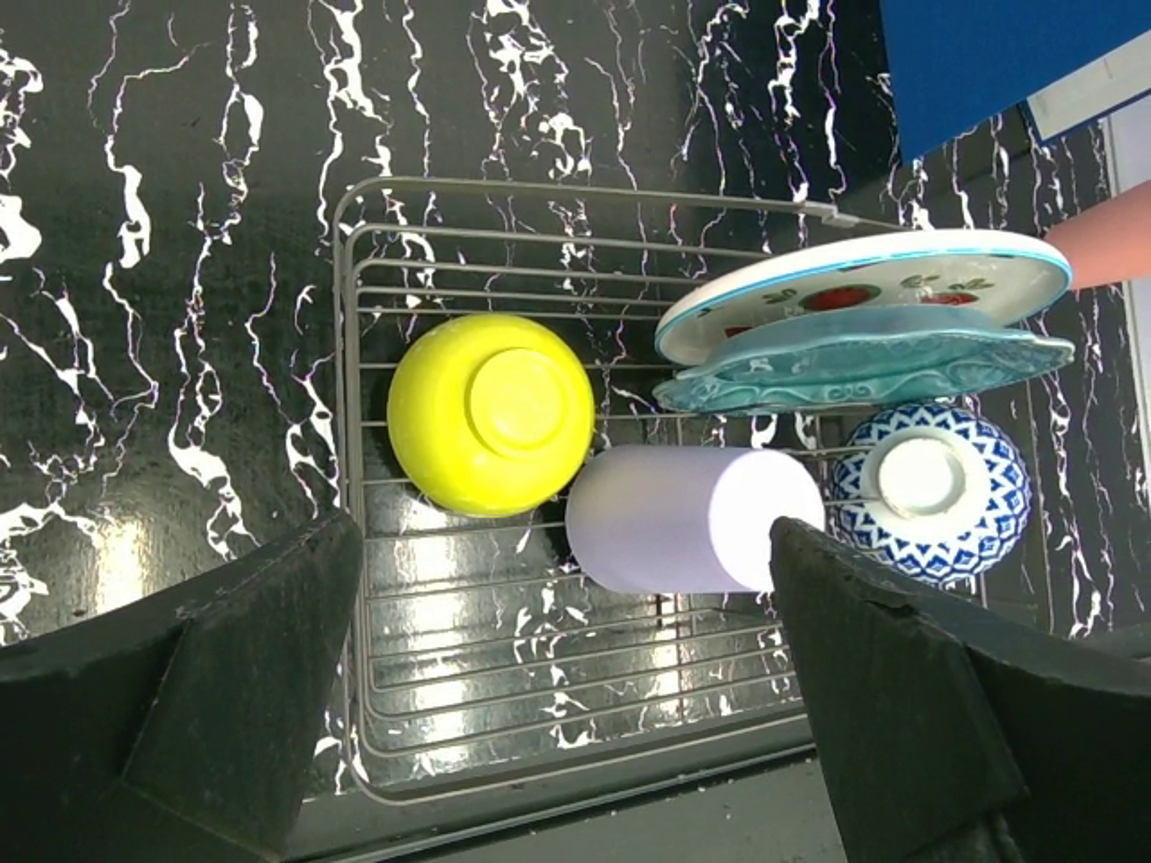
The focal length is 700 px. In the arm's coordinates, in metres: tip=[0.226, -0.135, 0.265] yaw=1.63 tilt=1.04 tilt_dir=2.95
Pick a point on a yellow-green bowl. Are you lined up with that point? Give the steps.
Yellow-green bowl: pixel (490, 396)
Spot straight below the gripper: (391, 523)
Offset right in the picture ≈ 0.031 m
Offset up in the picture ≈ 0.059 m
Picture right, in the arm's axes = (cos(yaw), sin(yaw)) = (cos(1.63), sin(1.63)) = (-0.059, 0.998)
Picture up, in the arm's axes = (-sin(yaw), cos(yaw)) = (-0.998, -0.059)
Move = offset right × picture right + offset up × picture up = 0.031 × (-0.059, 0.998) + 0.059 × (-0.998, -0.059) = (-0.061, 0.027) m
New position = tip + move = (0.226, -0.135) + (-0.061, 0.027) = (0.165, -0.108) m
Length of the move = √((-0.061)² + 0.027²) = 0.067 m
Lined up (within 0.02 m)? 0.067 ≥ 0.02, so no
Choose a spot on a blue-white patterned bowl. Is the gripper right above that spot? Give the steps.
Blue-white patterned bowl: pixel (941, 486)
Spot straight below the gripper: (391, 523)
Offset right in the picture ≈ 0.288 m
Offset up in the picture ≈ 0.023 m
Picture right, in the arm's axes = (cos(yaw), sin(yaw)) = (cos(1.63), sin(1.63)) = (-0.059, 0.998)
Picture up, in the arm's axes = (-sin(yaw), cos(yaw)) = (-0.998, -0.059)
Move = offset right × picture right + offset up × picture up = 0.288 × (-0.059, 0.998) + 0.023 × (-0.998, -0.059) = (-0.040, 0.286) m
New position = tip + move = (0.226, -0.135) + (-0.040, 0.286) = (0.186, 0.151) m
Length of the move = √((-0.040)² + 0.286²) = 0.289 m
Lined up (within 0.02 m)? 0.289 ≥ 0.02, so no
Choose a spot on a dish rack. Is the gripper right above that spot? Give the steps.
Dish rack: pixel (497, 669)
Spot straight below the gripper: (391, 523)
Offset right in the picture ≈ 0.061 m
Offset up in the picture ≈ -0.082 m
Picture right, in the arm's axes = (cos(yaw), sin(yaw)) = (cos(1.63), sin(1.63)) = (-0.059, 0.998)
Picture up, in the arm's axes = (-sin(yaw), cos(yaw)) = (-0.998, -0.059)
Move = offset right × picture right + offset up × picture up = 0.061 × (-0.059, 0.998) + (-0.082) × (-0.998, -0.059) = (0.078, 0.066) m
New position = tip + move = (0.226, -0.135) + (0.078, 0.066) = (0.304, -0.069) m
Length of the move = √(0.078² + 0.066²) = 0.102 m
Lined up (within 0.02 m)? 0.102 ≥ 0.02, so no
